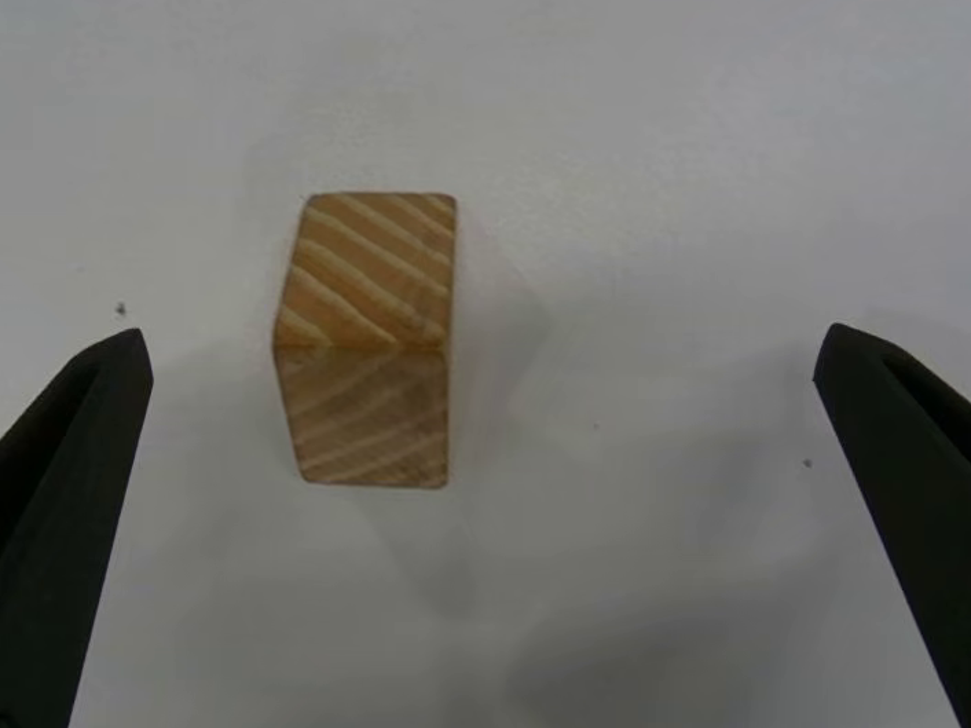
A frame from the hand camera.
I'd like the real length of the small wedge at <369, 337>, please.
[A] 9.5 cm [B] 4.7 cm
[B]
Do you know how wide the small wedge at <369, 337> is?
2.5 cm.
